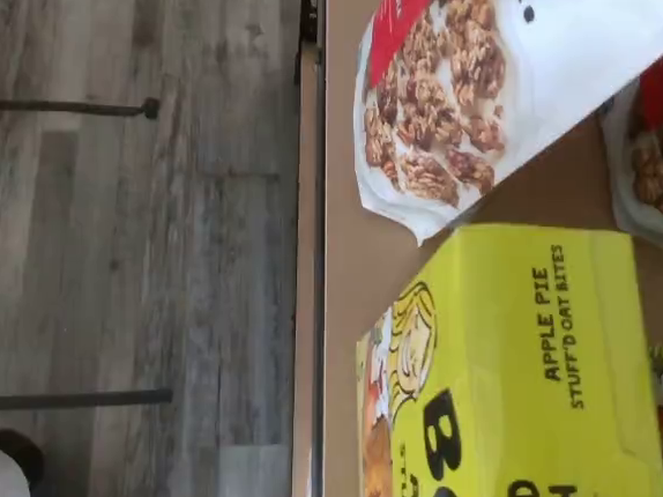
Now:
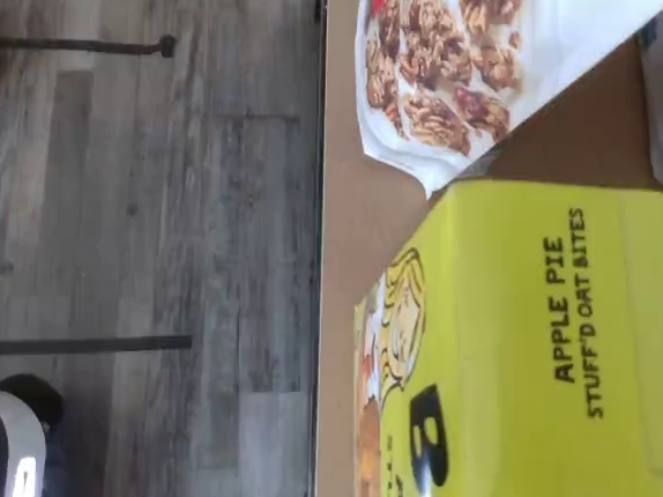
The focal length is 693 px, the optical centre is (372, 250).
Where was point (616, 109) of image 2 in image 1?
[581, 167]
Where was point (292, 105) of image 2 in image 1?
[273, 164]
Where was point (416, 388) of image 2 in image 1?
[429, 395]
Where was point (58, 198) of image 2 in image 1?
[41, 254]
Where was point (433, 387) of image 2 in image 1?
[446, 390]
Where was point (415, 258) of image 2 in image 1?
[423, 289]
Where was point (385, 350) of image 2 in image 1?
[394, 372]
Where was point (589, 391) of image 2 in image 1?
[572, 387]
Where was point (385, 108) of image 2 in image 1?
[382, 166]
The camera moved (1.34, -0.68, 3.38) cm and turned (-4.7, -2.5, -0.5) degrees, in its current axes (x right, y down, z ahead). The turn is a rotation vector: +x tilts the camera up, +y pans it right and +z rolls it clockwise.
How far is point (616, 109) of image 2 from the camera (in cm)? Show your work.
In image 1: (581, 167)
Lens distortion: small
Corrected for the turn = (581, 167) rotated by (4.7, 2.5, 0.5) degrees = (619, 109)
Shift in x = 619 - 616 = 3 px, too small to triangulate
Depth: about 32.1 cm
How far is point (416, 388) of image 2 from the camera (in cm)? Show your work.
In image 1: (429, 395)
Lens distortion: small
Corrected for the turn = (429, 395) rotated by (4.7, 2.5, 0.5) degrees = (458, 338)
Shift in y = 338 - 388 = -50 px
Pixels from centre = 338 - 250 = 88 px
Depth = (focal length * move down - pixels from centre * move ahead) / shift = (693 * (-0.68) - 88 * 3.38) / (-50) = (-471.24 - 297.44) / (-50) = -768.68 / (-50) = 15.4 cm
